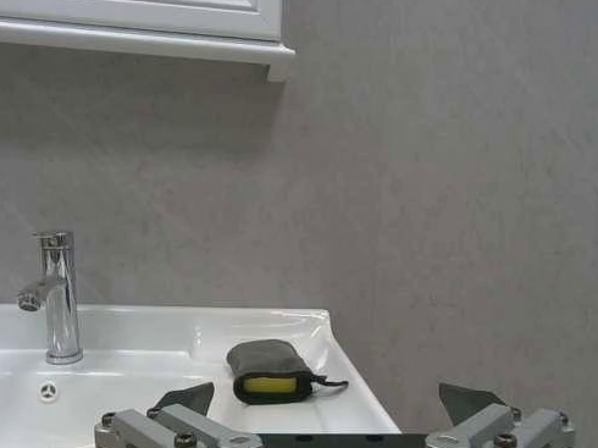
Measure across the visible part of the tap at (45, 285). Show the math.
True size ≈ 19.4 cm
Edge pixels: (42, 233), (52, 364)
Size in pixels = √((52 - 42)² + (364 - 233)²) = 131 px
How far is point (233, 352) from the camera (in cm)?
67.5
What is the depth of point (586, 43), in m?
0.81
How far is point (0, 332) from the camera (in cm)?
72.8
